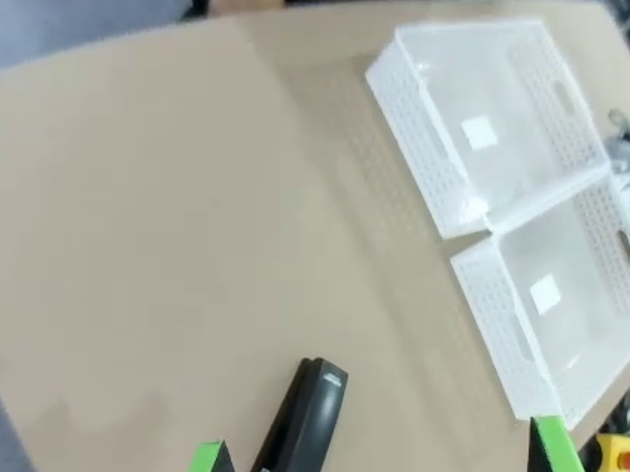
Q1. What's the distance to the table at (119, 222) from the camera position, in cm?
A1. Around 39.8 centimeters.

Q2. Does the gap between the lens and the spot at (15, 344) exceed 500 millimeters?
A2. No.

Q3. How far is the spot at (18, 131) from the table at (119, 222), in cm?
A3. Around 11.2 centimeters.

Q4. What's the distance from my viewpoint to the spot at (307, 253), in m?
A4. Around 0.470 meters.

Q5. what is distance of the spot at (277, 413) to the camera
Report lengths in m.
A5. Around 0.413 meters.

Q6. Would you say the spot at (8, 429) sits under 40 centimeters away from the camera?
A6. No.

